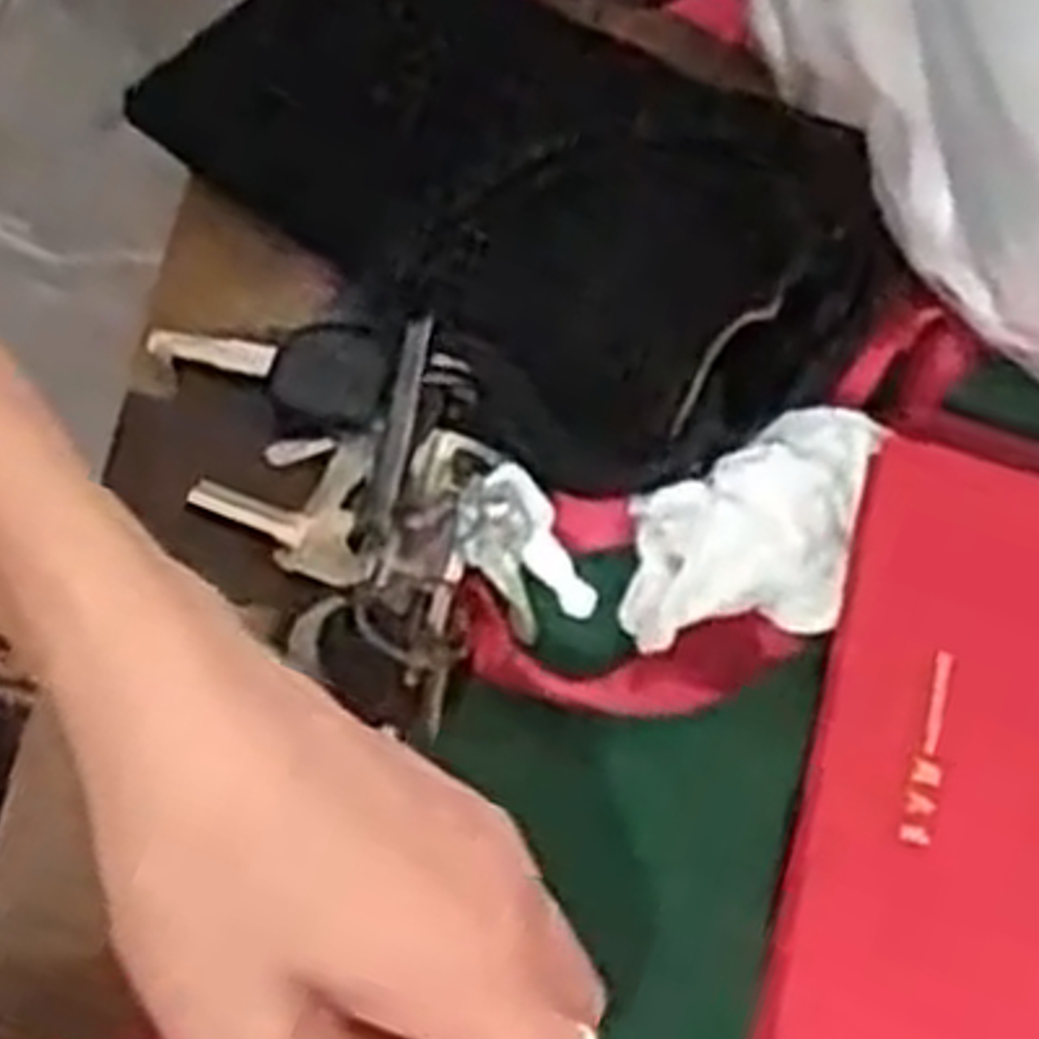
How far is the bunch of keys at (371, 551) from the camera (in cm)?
48.1
